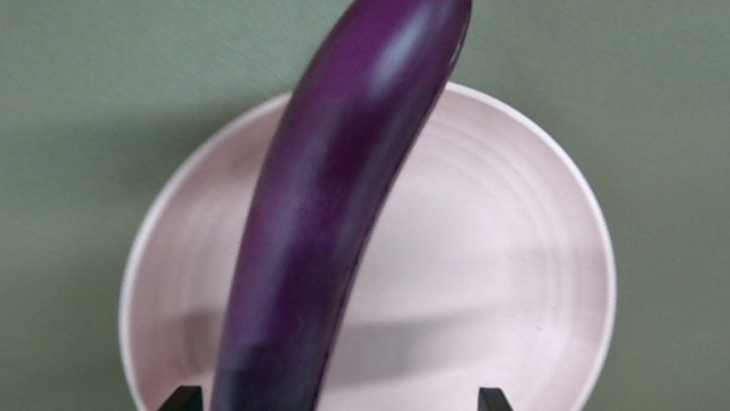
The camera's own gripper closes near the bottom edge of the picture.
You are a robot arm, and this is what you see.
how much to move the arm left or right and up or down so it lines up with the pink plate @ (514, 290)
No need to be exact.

Approximately 0.07 m right and 0.03 m up.

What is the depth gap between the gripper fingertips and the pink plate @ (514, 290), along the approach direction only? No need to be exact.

0.04 m from the fingertips.

